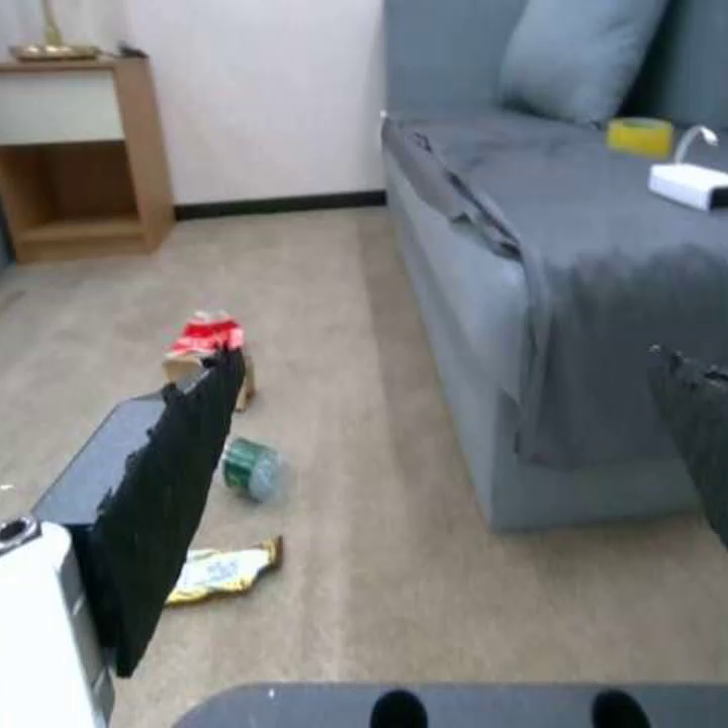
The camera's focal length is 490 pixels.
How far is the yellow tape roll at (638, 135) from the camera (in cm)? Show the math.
Real size ≈ 12.3 cm
Opposite edges: (607, 130), (673, 141)
Size in the image = √((673 - 607)² + (141 - 130)²) = 67 px
Depth = focal length × real size / size in the image = 490 × 12.3 / 67 = 90.0 cm
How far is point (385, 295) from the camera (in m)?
1.329
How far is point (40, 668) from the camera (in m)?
0.052
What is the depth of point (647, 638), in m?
0.576
